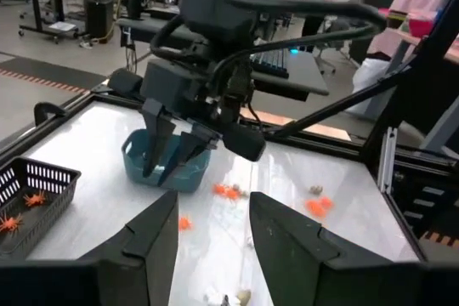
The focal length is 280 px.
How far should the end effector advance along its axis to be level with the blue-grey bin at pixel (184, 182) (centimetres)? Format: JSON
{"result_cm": 32.9}

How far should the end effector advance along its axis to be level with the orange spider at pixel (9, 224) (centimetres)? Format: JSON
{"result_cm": 22.8}

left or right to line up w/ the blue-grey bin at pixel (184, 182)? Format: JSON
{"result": "left"}

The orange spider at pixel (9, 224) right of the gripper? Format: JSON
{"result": false}

